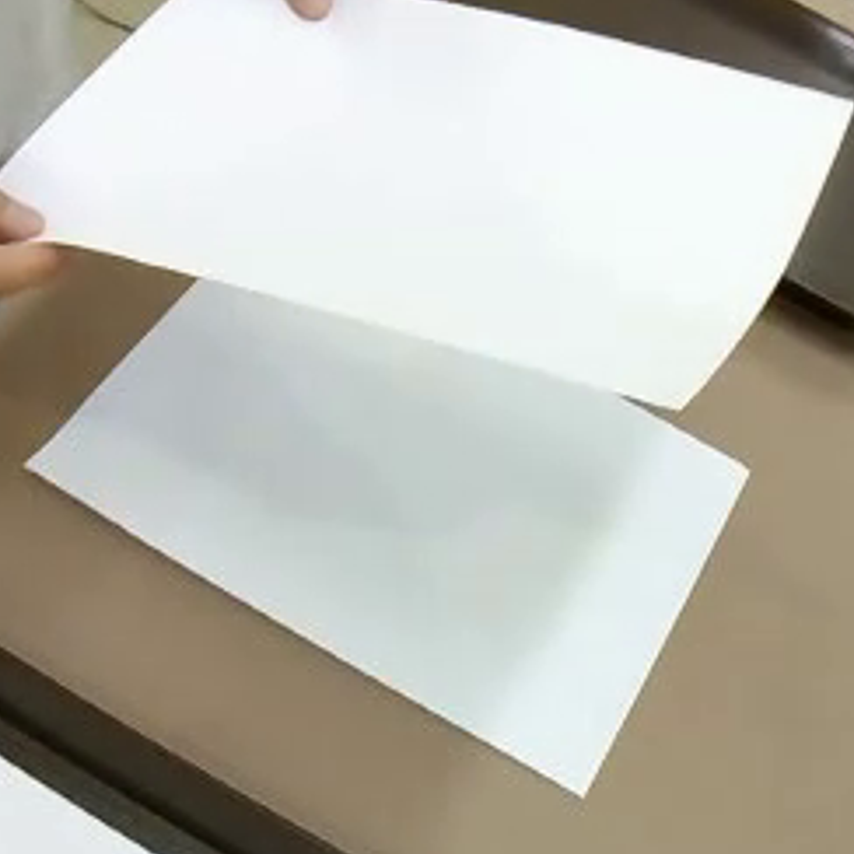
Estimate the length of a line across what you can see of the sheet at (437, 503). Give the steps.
True span ~ 29.7 cm
Opposite edges: (143, 336), (667, 634)
Span in pixels = sqrt((667 - 143)**2 + (634 - 336)**2) = 603 px
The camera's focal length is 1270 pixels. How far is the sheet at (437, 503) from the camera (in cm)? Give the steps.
Depth = focal length * true span / span in pixels = 1270 * 29.7 / 603 = 62.6 cm
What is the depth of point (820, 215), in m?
0.77
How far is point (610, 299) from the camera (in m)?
0.42
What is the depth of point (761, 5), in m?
0.85
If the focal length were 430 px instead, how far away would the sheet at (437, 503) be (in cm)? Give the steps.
Depth = focal length * true span / span in pixels = 430 * 29.7 / 603 = 21.2 cm
